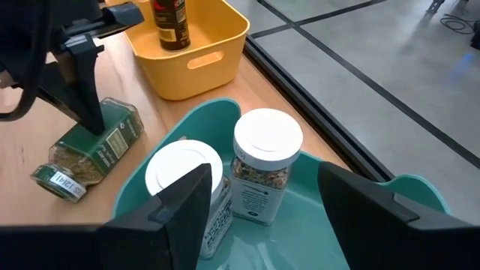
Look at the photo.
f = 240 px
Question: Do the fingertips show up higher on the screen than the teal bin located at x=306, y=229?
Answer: Yes.

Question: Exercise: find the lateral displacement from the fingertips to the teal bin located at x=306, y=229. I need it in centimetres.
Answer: The left-right offset of the teal bin located at x=306, y=229 with respect to the end effector is 5.3 cm right.

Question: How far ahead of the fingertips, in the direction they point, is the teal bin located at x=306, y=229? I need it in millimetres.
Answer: Looking down the gripper's axis, the fingertips are behind the teal bin located at x=306, y=229 by 88 mm.

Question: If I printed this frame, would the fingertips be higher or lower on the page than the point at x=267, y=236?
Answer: In the frame, the fingertips appear higher than the point at x=267, y=236.

